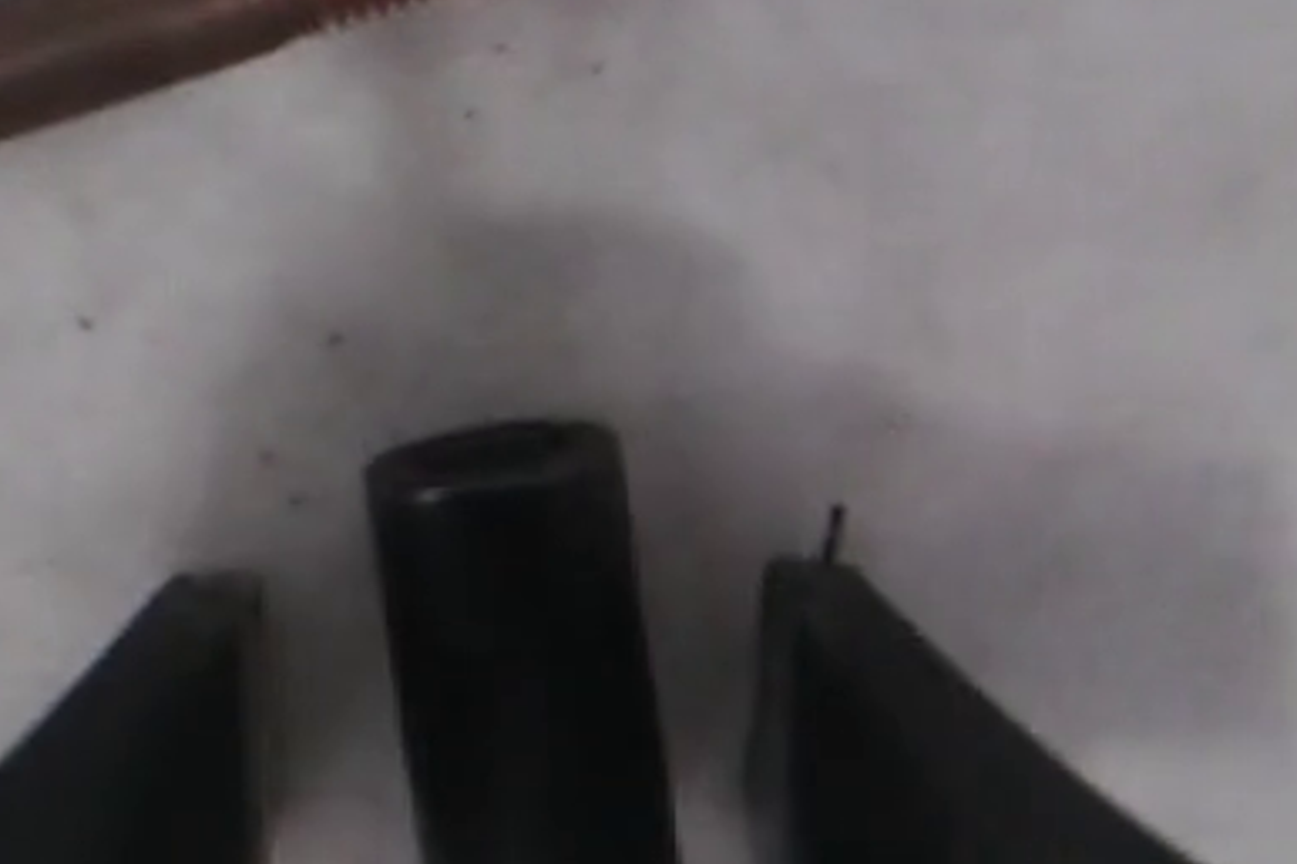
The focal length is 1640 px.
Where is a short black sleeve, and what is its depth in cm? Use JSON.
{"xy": [529, 707], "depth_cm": 11.1}
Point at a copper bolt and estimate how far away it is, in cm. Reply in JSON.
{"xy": [92, 52], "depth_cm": 11.4}
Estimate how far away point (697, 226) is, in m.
0.126
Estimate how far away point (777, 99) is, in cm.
12.6
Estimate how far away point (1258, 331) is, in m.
0.127
